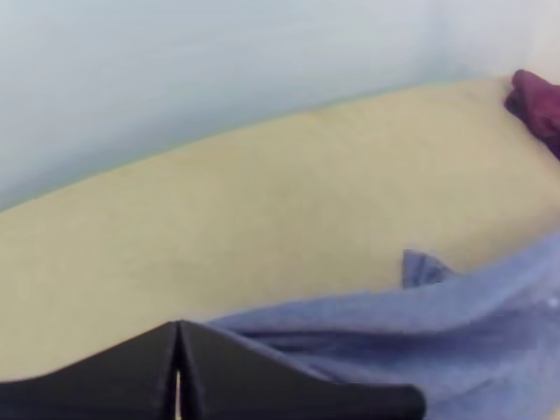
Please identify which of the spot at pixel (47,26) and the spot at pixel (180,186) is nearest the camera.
spot at pixel (47,26)
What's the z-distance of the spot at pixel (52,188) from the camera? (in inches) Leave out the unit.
14.7
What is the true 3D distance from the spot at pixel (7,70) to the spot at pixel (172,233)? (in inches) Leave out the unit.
9.1
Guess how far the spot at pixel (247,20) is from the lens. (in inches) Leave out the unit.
14.6
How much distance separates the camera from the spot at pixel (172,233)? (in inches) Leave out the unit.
13.1
